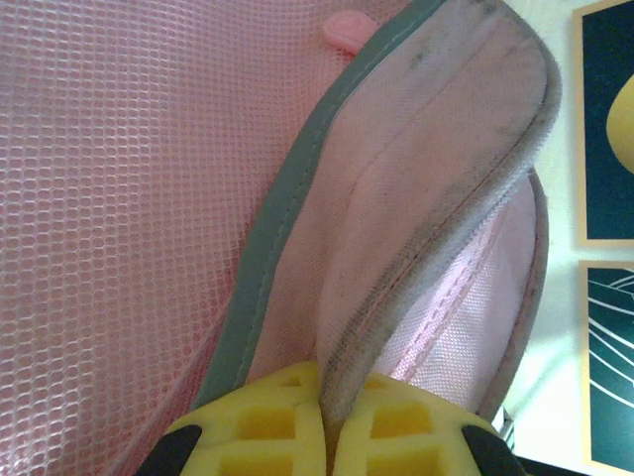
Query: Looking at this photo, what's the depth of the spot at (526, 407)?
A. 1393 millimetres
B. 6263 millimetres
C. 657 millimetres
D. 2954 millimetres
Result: C
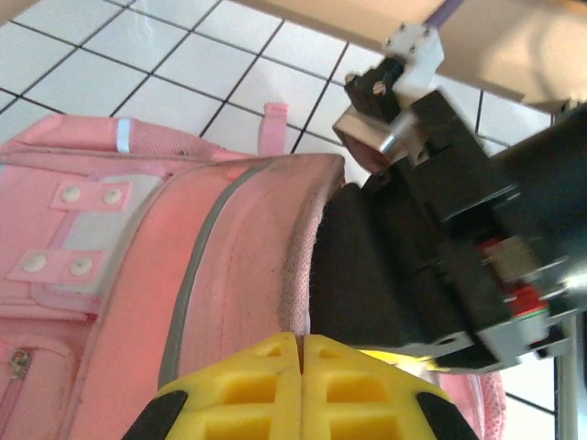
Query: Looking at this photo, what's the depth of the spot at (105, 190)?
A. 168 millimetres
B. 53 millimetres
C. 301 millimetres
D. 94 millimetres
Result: C
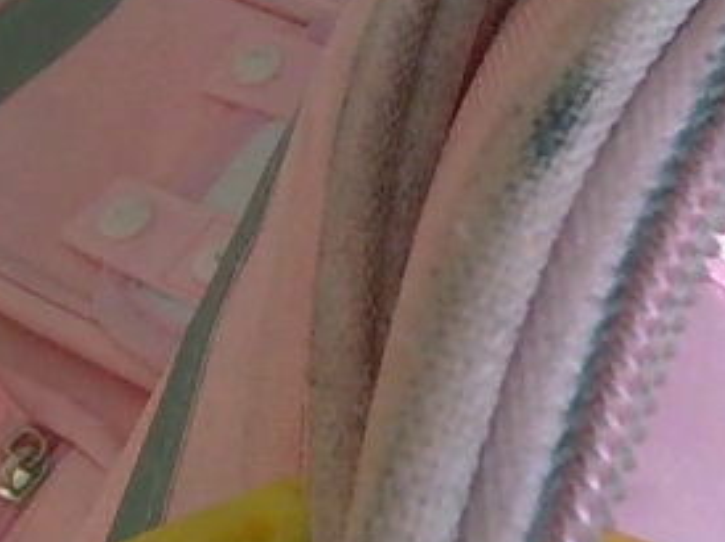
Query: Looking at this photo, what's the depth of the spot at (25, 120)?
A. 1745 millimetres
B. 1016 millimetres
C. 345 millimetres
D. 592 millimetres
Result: C
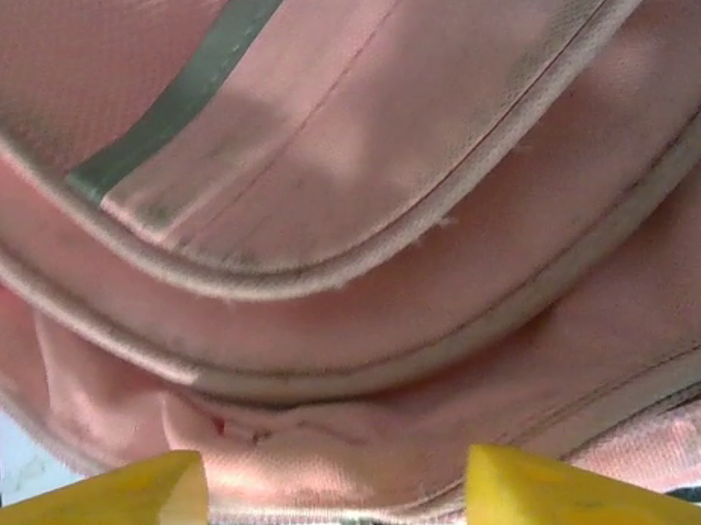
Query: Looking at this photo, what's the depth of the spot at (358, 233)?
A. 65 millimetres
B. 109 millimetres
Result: B
